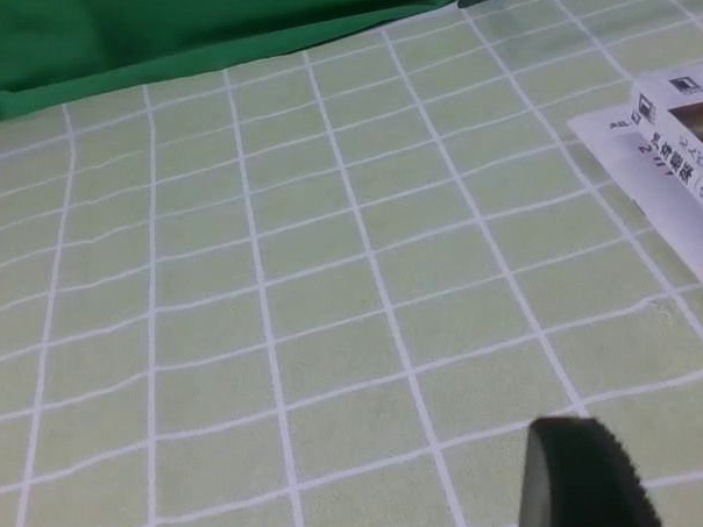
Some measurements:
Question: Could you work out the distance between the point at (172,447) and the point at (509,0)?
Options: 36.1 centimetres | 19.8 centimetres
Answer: 36.1 centimetres

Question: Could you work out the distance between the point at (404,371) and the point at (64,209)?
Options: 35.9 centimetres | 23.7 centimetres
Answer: 23.7 centimetres

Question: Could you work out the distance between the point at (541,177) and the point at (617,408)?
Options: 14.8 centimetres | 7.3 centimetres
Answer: 14.8 centimetres

